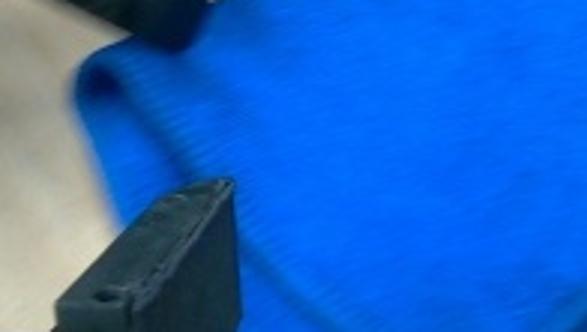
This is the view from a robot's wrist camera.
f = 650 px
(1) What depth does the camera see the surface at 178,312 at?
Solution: 7.7 centimeters
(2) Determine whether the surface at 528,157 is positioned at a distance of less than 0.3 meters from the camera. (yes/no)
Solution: Yes
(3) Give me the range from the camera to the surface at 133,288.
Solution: 7.1 centimeters
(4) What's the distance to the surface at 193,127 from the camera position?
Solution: 17.7 centimeters
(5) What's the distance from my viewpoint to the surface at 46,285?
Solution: 18.5 centimeters
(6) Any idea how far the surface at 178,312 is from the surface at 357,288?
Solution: 7.1 centimeters
